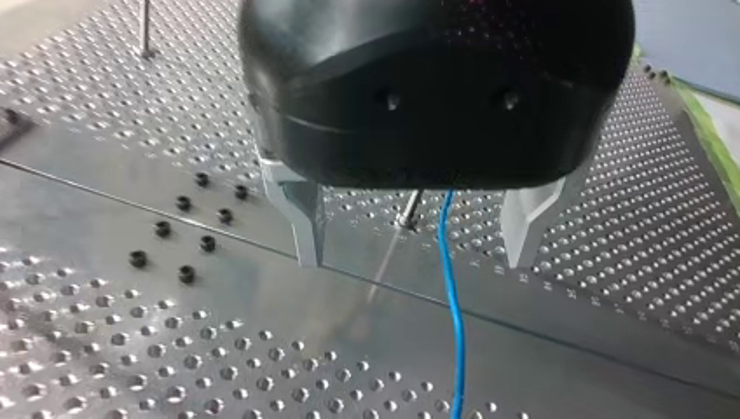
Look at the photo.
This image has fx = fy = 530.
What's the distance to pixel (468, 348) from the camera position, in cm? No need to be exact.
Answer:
approximately 35 cm
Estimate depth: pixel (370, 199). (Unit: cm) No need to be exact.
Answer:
approximately 44 cm
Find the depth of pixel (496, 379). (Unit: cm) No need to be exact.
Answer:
approximately 34 cm
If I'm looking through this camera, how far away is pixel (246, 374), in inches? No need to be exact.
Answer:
approximately 11 in
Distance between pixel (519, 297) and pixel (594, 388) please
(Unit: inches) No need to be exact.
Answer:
approximately 3 in
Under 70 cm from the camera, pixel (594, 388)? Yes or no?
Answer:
yes
